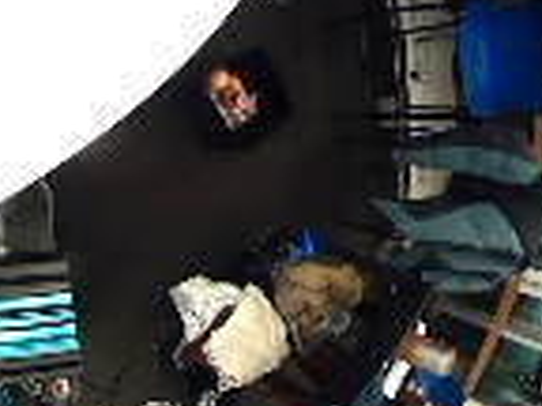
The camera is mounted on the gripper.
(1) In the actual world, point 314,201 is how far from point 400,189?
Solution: 0.990 m.
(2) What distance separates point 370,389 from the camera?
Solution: 0.673 m.
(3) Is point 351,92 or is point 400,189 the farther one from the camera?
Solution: Point 400,189.
